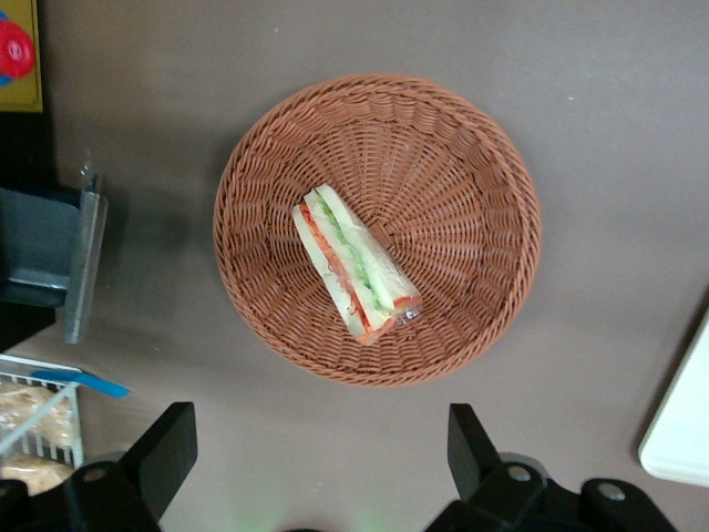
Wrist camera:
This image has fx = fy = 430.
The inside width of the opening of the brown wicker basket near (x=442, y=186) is 272mm.
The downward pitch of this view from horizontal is 68 degrees.
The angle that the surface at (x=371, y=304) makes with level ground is 38 degrees.
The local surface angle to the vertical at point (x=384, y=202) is 87 degrees.
